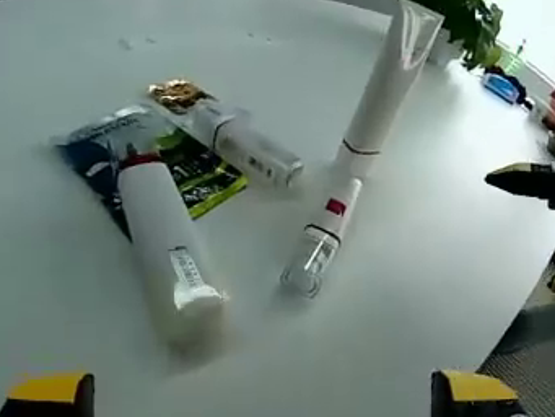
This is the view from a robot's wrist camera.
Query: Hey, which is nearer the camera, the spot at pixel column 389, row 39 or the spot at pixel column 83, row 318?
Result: The spot at pixel column 83, row 318
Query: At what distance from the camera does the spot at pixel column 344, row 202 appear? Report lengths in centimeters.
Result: About 27.6 centimeters
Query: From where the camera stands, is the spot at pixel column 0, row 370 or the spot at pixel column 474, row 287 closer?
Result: The spot at pixel column 0, row 370
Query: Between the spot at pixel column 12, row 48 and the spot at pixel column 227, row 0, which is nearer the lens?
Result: The spot at pixel column 12, row 48
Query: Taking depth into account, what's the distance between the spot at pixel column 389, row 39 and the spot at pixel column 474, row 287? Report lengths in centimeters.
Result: About 24.4 centimeters
